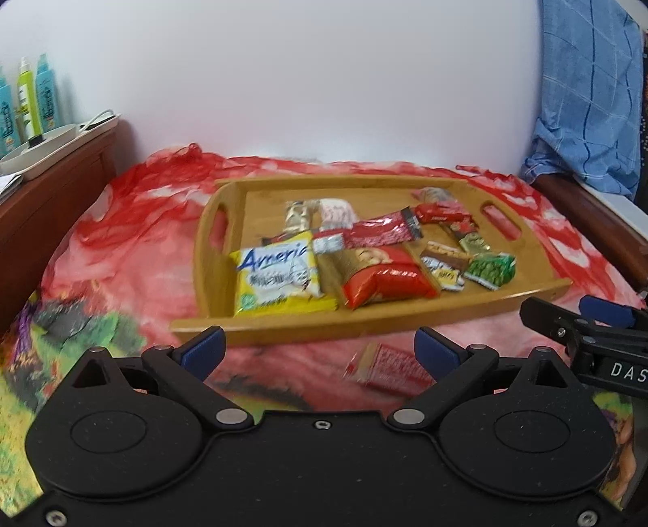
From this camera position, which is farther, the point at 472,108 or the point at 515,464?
the point at 472,108

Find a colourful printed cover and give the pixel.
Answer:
(48, 336)

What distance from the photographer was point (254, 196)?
0.385m

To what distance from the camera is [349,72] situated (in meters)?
0.511

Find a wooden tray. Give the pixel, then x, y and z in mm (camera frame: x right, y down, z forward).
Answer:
(364,326), at (31, 51, 213)

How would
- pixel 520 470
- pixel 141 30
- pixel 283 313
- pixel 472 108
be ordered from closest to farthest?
pixel 520 470 < pixel 283 313 < pixel 141 30 < pixel 472 108

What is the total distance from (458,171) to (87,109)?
0.870 meters

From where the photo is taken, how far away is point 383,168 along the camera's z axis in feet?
1.591

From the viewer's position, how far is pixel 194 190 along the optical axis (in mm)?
389

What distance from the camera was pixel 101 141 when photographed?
1.370 feet

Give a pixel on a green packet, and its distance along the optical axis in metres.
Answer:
(490, 269), 0.253 metres

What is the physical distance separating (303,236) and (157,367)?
210 mm

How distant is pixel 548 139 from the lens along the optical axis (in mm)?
500

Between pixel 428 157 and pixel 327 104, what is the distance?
0.255 m

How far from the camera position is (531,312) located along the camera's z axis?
15.5 cm

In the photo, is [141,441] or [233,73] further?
[233,73]

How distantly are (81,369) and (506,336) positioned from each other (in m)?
0.286

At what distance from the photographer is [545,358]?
0.248 ft

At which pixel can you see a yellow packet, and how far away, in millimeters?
(279, 275), 238 millimeters

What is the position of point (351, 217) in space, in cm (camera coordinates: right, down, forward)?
(3.1, -4.1, 32.2)

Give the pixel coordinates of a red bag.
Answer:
(384, 279)

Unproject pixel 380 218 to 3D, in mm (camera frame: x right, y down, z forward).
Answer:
(59, -37, 300)

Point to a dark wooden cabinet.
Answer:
(48, 194)
